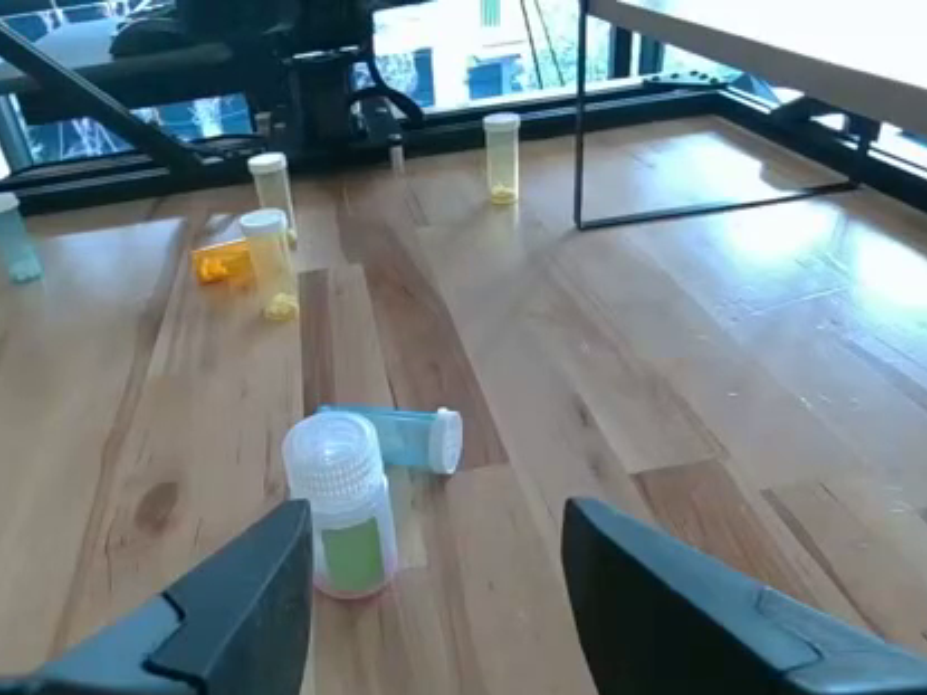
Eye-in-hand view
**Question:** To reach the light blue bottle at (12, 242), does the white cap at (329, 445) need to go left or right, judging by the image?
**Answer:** Left

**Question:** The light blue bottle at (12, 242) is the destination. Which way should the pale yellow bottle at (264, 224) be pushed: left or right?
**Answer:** Left

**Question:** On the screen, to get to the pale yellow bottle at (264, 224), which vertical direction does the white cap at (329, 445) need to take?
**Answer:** Up

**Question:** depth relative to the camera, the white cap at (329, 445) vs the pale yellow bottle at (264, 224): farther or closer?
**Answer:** Closer

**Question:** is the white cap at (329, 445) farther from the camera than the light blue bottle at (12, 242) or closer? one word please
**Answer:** Closer

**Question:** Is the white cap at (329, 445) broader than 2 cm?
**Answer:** Yes

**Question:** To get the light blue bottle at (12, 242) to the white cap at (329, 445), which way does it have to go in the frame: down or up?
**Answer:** Down

